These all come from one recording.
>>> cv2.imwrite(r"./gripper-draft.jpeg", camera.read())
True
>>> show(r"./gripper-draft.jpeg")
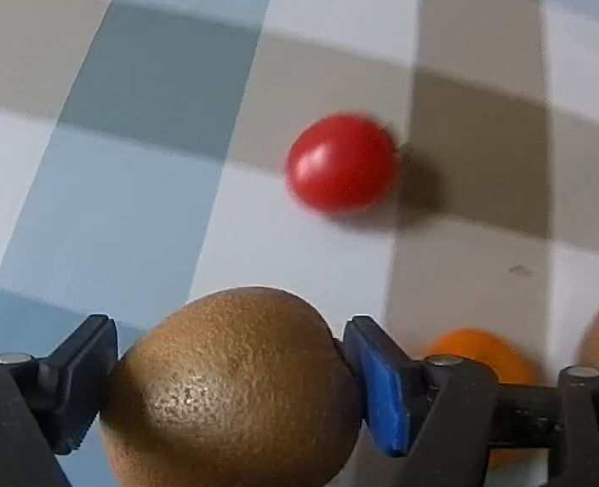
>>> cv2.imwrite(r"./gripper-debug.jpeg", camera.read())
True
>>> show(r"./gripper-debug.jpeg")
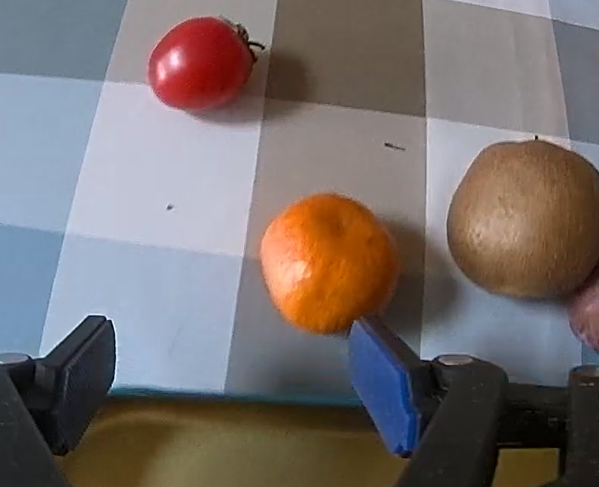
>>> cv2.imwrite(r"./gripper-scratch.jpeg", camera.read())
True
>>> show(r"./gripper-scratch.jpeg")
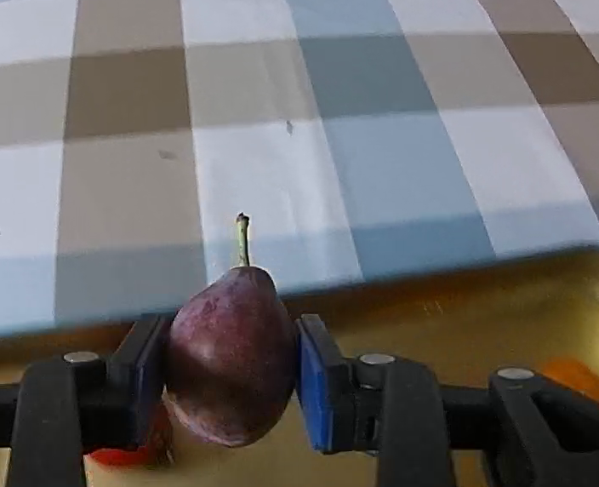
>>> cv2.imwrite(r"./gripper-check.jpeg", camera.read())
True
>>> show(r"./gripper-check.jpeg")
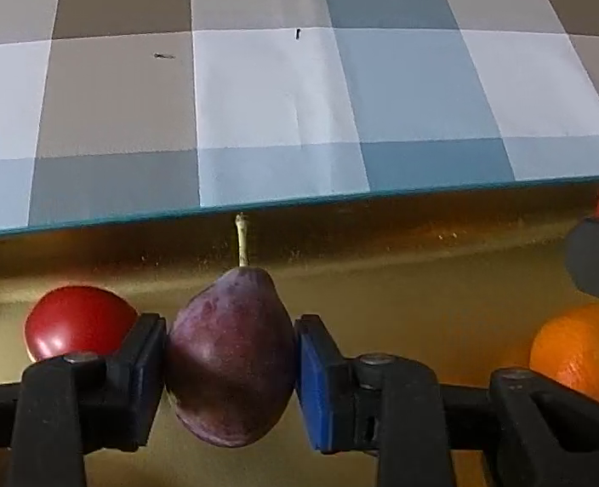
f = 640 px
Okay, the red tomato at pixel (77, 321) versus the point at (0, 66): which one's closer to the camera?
The red tomato at pixel (77, 321) is closer to the camera.
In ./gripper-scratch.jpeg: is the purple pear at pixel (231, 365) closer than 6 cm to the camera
no
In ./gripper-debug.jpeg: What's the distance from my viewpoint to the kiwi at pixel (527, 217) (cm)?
Roughly 19 cm from the viewpoint.
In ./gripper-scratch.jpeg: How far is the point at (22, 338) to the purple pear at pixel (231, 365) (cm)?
The distance is about 11 cm.
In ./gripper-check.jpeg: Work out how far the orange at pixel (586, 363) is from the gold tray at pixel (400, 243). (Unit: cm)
approx 8 cm
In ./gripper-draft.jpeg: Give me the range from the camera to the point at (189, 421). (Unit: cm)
That's 12 cm.
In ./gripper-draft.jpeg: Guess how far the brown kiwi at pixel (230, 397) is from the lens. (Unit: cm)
It's roughly 12 cm from the lens.
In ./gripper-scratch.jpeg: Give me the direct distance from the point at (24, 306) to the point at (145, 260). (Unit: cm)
They're about 6 cm apart.
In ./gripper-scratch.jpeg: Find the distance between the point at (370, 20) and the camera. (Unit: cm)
About 36 cm from the camera.
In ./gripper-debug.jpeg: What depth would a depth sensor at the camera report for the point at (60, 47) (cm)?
24 cm.
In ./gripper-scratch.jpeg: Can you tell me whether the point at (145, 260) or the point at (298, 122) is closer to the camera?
I'd say the point at (145, 260).
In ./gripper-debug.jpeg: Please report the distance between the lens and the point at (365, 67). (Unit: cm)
25 cm or so.
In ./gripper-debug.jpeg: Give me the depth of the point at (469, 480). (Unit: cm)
It's 7 cm away.
